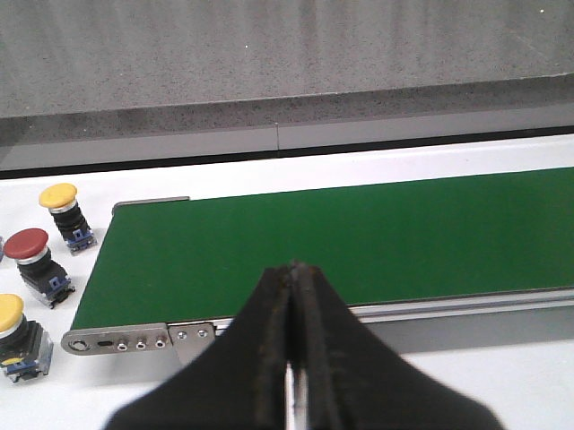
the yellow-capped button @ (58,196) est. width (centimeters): 3.6
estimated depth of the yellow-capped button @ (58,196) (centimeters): 46.1
